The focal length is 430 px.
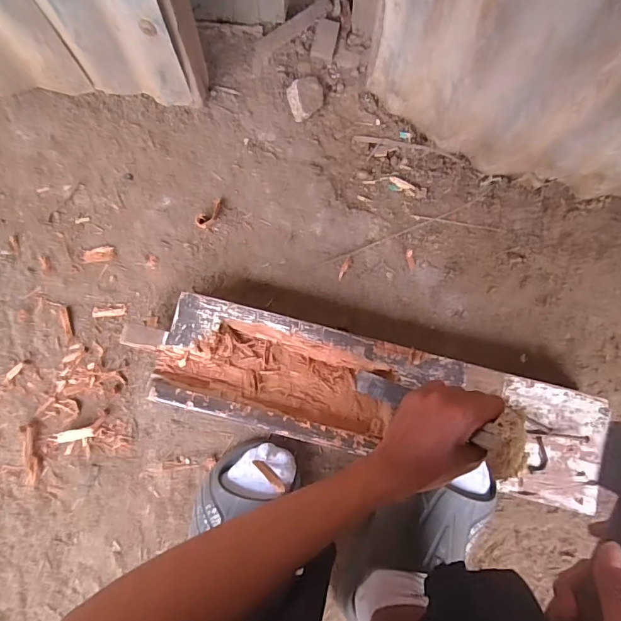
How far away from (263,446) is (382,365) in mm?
180

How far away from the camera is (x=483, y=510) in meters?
0.471

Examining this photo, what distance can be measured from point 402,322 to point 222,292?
248 millimetres

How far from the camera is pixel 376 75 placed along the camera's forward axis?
1.873 feet

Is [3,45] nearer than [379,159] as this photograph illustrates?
Yes

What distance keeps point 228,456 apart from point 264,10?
1.910ft

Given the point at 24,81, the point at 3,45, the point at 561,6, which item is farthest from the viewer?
the point at 24,81

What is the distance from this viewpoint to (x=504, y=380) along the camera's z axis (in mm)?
516

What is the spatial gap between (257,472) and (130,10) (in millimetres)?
512

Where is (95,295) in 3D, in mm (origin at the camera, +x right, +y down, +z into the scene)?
(-282, -19, 562)

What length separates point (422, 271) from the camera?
1.916 feet

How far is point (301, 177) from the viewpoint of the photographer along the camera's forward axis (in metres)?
0.585

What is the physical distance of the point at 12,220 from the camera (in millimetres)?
559

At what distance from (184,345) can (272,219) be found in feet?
0.673

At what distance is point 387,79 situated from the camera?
0.557 meters

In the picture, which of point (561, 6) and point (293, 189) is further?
point (293, 189)

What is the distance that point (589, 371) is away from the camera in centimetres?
57.8

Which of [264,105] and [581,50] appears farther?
[264,105]

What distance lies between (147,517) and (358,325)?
0.367 m

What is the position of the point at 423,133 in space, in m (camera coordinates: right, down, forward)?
(0.161, -0.252, 0.610)

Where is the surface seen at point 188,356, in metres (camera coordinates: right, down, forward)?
(-0.146, 0.054, 0.509)

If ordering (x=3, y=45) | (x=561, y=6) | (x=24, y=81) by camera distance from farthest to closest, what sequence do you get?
(x=24, y=81)
(x=3, y=45)
(x=561, y=6)

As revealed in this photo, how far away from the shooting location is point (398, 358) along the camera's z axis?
51.4 cm
